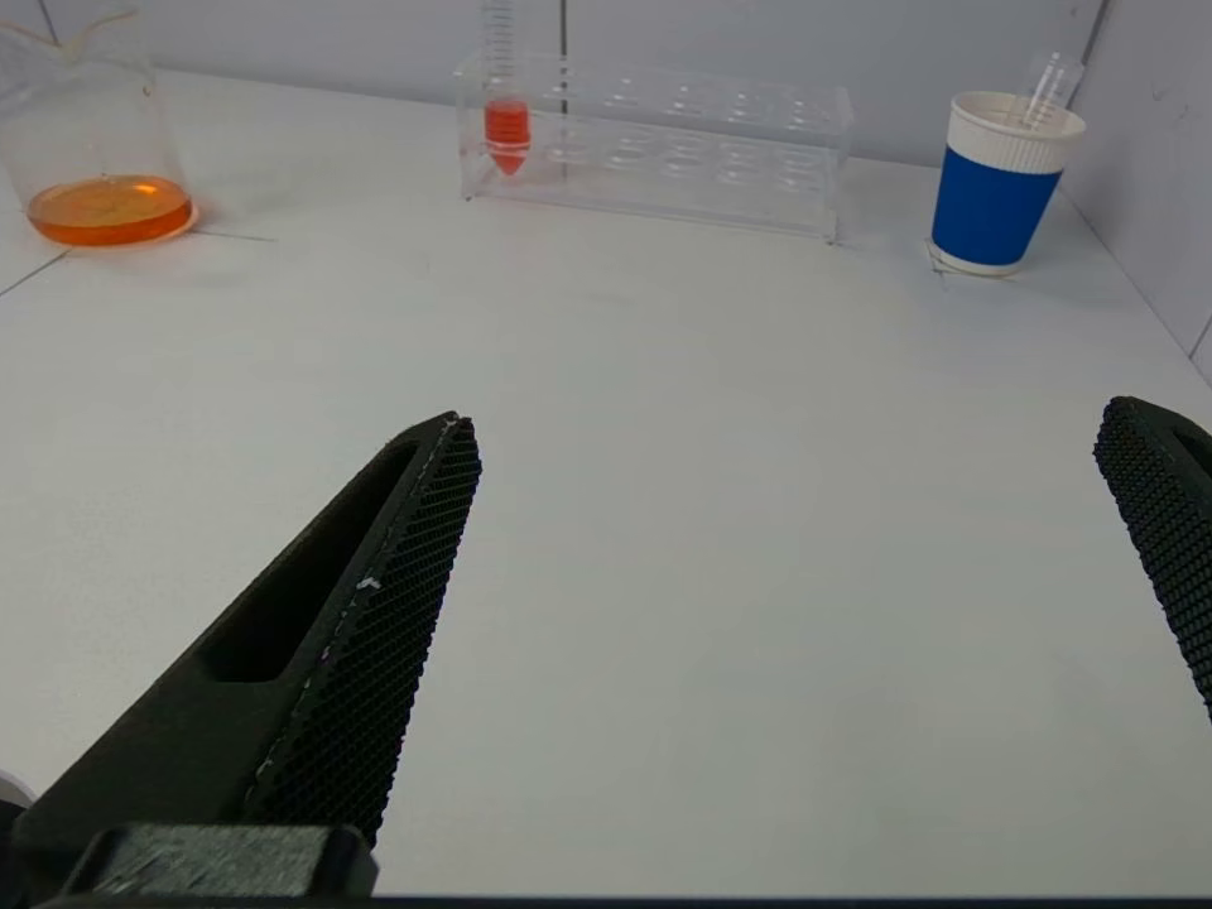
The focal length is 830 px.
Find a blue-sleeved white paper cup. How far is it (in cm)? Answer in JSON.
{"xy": [1006, 159], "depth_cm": 45.4}
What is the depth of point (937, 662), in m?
0.268
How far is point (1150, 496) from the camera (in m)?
0.111
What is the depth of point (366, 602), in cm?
8.6
